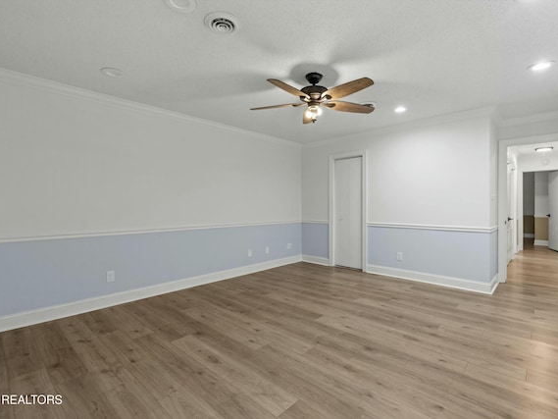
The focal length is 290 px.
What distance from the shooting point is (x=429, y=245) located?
4340 mm

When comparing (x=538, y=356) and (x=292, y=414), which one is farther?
(x=538, y=356)

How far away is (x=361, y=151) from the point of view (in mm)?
5131

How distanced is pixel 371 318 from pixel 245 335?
132 centimetres

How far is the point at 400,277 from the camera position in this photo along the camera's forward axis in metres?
4.63

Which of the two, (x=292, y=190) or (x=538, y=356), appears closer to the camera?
(x=538, y=356)

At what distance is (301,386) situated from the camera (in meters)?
1.92

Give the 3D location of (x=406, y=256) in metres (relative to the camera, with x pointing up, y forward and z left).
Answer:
(-0.75, 4.58, -2.04)

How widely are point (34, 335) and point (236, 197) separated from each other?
3.00m

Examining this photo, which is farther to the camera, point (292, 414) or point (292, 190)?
point (292, 190)

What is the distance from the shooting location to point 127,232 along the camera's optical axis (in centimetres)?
368

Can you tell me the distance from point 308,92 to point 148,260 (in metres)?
2.88

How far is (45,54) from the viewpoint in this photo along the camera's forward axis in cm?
255

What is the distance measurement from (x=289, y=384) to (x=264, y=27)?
2.50 m

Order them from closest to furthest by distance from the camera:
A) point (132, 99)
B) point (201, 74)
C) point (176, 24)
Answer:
point (176, 24) → point (201, 74) → point (132, 99)

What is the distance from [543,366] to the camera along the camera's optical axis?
2.08 m

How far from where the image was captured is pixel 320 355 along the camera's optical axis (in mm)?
2288

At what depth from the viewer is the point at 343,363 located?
217 centimetres

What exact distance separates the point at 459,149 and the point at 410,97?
125 cm

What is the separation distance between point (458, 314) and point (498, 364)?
1.03 meters

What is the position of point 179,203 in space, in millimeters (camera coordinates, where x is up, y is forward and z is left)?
(83, 4208, 1412)

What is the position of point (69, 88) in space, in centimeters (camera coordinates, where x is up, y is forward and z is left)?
(130, 320, 225)

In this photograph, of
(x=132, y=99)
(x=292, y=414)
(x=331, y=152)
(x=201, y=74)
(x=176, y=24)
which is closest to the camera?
(x=292, y=414)
